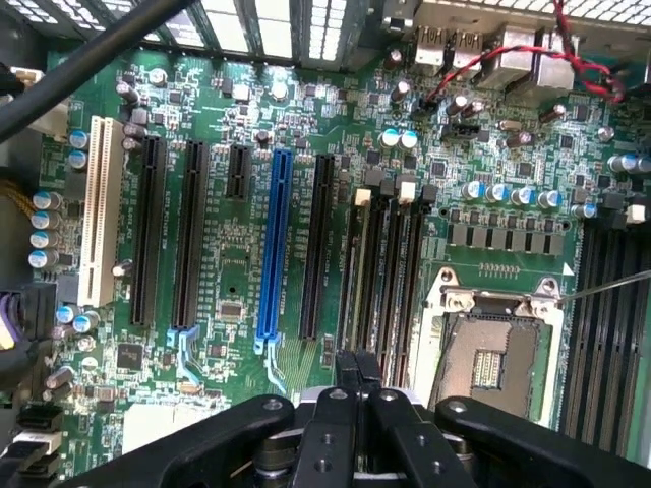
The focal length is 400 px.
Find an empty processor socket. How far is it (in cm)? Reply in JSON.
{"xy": [488, 351], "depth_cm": 20.9}
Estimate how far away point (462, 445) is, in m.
0.097
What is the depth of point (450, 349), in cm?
20.7
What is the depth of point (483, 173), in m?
0.205
